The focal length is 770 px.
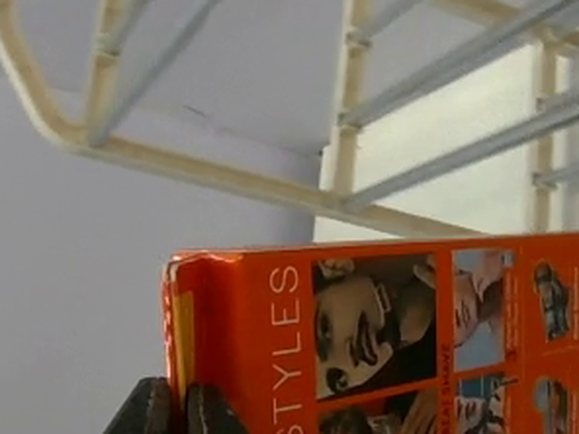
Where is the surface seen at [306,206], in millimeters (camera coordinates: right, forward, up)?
(9, 490, 6)

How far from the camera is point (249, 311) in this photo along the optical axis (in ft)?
0.45

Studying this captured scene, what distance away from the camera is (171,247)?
88.7 cm

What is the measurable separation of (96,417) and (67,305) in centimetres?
12.7

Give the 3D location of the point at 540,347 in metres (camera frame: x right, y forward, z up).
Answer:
(0.061, 0.196, -0.032)

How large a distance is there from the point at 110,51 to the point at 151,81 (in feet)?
0.32

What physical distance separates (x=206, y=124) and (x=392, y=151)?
0.24m

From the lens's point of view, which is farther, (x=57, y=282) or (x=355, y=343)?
(x=57, y=282)

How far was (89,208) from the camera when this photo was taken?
848 millimetres

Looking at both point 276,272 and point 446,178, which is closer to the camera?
point 276,272

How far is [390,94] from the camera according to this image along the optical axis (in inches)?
19.48

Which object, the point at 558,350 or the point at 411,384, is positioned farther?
the point at 558,350

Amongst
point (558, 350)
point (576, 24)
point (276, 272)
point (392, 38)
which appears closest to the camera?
point (276, 272)

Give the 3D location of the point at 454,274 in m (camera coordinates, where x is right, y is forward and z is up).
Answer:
(0.036, 0.174, -0.013)

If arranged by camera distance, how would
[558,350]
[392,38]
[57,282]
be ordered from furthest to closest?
[57,282] → [392,38] → [558,350]

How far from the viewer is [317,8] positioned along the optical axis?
0.68m

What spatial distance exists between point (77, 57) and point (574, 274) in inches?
26.39

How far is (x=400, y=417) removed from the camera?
0.16 meters

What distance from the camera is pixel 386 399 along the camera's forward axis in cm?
15.9

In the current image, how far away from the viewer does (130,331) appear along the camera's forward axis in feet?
2.77

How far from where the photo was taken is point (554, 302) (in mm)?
199

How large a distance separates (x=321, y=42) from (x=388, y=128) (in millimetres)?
144

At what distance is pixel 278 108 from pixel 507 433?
72.2 centimetres
